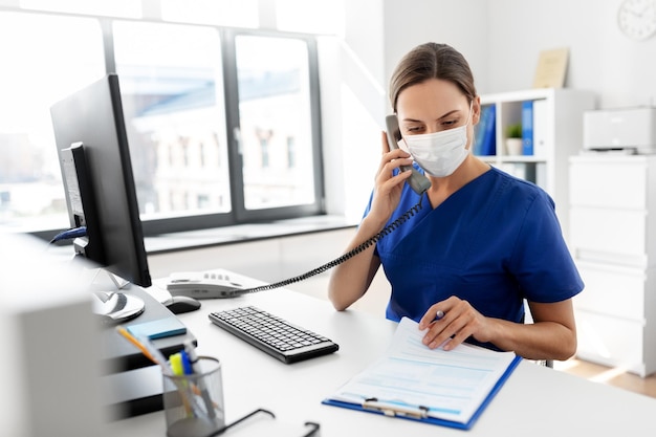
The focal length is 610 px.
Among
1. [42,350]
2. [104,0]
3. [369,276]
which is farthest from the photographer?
[104,0]

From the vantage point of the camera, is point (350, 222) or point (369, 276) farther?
point (350, 222)

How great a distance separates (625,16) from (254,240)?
2.24 meters

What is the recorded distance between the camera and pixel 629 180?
2867 millimetres

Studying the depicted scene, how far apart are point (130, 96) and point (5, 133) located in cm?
60

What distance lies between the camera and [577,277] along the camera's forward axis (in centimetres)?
133

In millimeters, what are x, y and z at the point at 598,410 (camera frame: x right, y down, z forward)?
(400, 284, 907)

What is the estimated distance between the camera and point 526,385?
100 centimetres

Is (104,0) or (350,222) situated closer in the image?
(104,0)

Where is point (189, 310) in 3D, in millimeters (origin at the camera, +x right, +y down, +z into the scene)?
(-348, 231, 1538)

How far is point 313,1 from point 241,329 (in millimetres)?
2554

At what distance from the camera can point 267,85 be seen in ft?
11.5

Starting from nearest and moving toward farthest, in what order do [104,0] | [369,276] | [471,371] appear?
[471,371], [369,276], [104,0]

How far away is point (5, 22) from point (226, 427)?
8.23 ft

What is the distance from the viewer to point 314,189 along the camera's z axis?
3.68 m

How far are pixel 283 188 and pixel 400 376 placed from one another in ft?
8.74

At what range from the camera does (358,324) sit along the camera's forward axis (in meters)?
1.38

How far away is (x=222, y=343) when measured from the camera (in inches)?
50.1

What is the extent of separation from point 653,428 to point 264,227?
99.4 inches

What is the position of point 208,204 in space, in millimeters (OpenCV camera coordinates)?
(-657, -75, 3359)

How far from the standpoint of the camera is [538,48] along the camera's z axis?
3631 millimetres

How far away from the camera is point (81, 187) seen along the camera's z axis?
117 cm

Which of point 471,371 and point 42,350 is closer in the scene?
point 42,350
